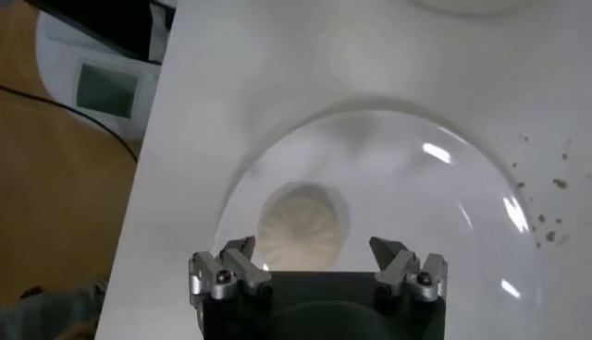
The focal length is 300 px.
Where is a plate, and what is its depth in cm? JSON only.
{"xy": [391, 175], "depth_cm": 31.4}
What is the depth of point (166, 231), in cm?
32.1
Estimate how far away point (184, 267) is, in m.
0.318
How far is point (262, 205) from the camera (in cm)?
30.9
